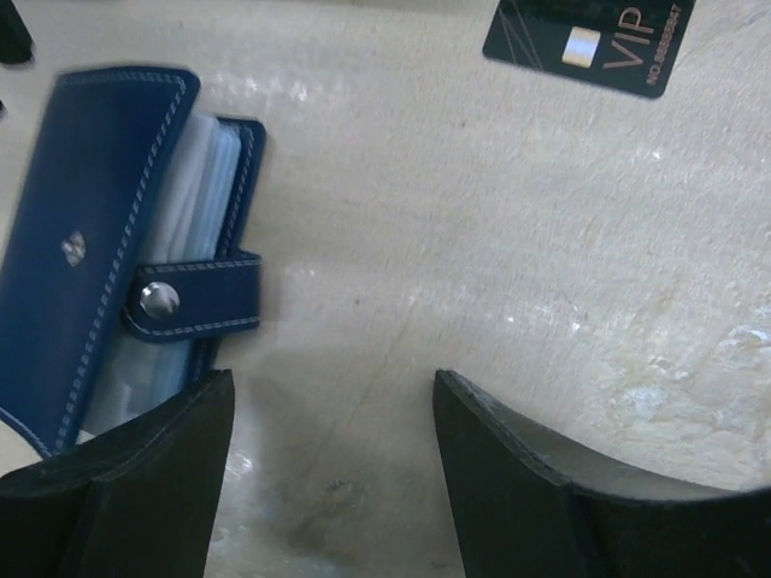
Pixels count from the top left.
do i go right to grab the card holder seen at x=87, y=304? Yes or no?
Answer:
no
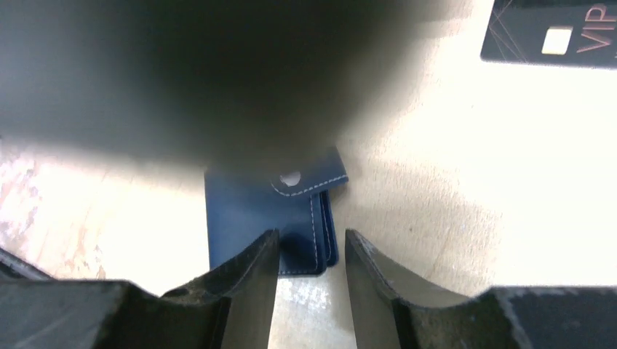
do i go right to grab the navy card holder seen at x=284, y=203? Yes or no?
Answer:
no
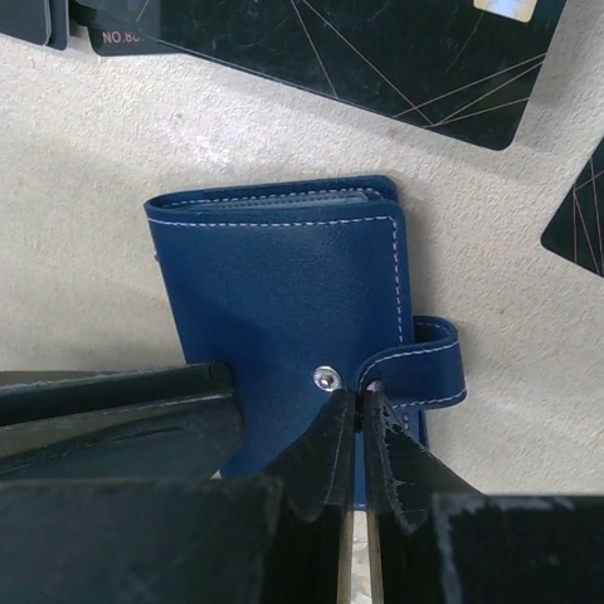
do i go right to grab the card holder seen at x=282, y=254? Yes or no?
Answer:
no
